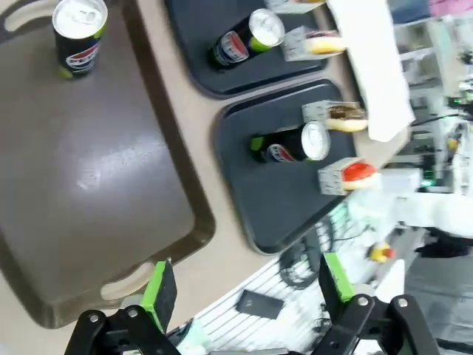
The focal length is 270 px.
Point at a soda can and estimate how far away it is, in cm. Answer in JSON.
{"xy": [306, 142], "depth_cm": 33.4}
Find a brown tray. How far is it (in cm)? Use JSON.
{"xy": [102, 197], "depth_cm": 29.9}
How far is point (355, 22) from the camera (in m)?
0.541
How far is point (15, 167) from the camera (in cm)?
23.2
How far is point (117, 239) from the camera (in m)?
0.314
